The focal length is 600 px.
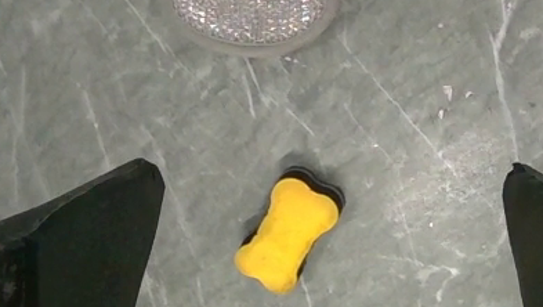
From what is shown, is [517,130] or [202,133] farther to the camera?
[202,133]

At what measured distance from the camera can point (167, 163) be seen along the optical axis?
0.361 meters

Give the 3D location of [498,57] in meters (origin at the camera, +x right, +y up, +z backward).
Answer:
(0.110, 0.046, -0.274)

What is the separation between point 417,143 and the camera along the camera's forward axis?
306 mm

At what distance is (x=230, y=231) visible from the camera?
367 mm

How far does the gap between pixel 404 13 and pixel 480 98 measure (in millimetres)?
57

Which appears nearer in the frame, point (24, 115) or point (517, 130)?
point (517, 130)

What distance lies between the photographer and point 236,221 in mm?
362

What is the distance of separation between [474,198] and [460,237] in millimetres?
25

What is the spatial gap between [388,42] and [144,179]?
0.590 ft

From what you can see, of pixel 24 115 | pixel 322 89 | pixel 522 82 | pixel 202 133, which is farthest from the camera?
pixel 24 115

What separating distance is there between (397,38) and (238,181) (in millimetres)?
125

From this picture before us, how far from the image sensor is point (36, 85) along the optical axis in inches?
14.52

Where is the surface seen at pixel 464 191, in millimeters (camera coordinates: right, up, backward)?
(103, -20, -308)

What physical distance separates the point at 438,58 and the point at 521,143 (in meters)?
0.060

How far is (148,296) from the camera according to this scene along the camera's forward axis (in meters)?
0.408

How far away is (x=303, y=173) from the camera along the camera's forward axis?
0.329 metres

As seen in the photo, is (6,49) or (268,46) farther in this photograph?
(6,49)

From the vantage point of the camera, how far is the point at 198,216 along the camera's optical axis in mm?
369

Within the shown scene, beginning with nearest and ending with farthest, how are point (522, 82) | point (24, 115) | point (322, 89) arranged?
point (522, 82) → point (322, 89) → point (24, 115)

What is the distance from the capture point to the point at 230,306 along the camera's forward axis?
0.390m

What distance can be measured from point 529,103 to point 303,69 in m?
0.116

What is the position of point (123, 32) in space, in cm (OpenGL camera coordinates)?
(-8.0, 6.7, -33.6)
